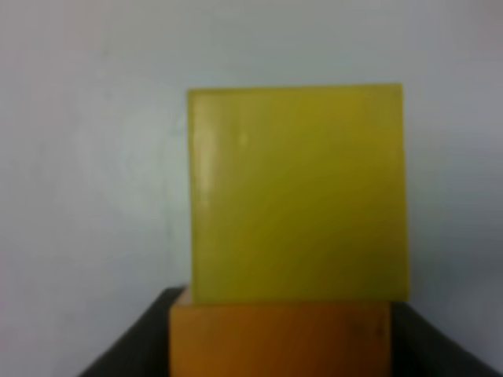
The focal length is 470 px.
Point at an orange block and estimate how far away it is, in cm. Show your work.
Position in the image: (279, 342)
Endpoints: (170, 339), (390, 339)
Apparent span = 390 - 170 = 220 px
True span ≈ 4.2 cm
Distance = focal length * true span / apparent span = 470 * 4.2 / 220 = 9.0 cm
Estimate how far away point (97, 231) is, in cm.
12.0
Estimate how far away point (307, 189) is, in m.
0.093
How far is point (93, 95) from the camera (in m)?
0.121
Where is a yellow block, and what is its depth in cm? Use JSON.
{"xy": [299, 192], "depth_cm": 9.3}
